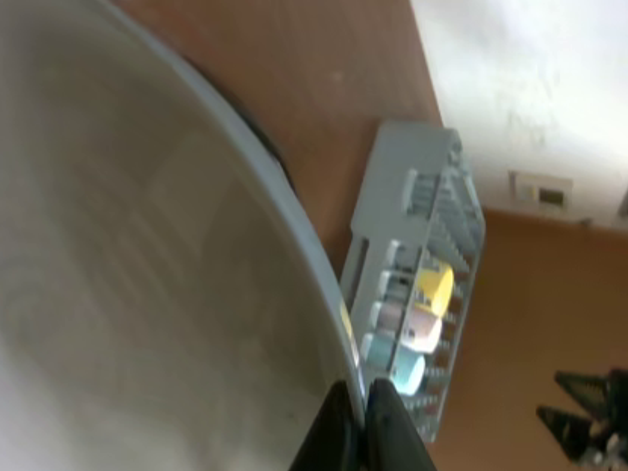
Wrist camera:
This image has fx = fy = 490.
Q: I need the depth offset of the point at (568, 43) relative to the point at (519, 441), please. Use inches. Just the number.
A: -17.3
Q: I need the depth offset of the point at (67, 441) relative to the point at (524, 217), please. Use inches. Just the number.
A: -43.0
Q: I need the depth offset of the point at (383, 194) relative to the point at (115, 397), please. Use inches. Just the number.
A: 19.6
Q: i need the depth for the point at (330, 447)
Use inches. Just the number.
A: 2.6
